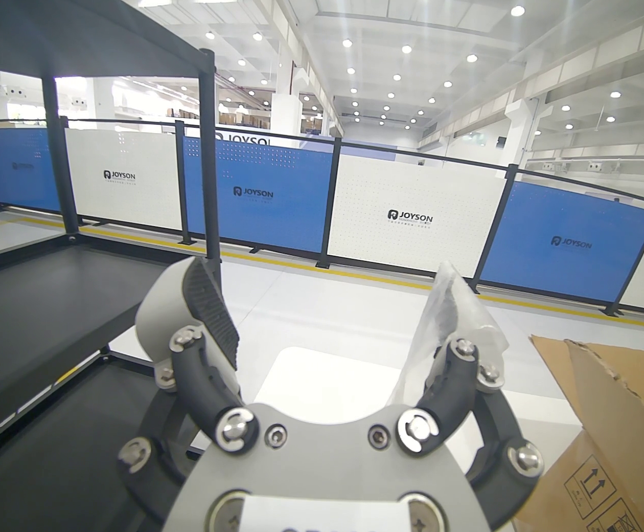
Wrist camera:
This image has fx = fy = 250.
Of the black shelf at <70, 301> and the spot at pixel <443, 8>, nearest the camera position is the black shelf at <70, 301>.
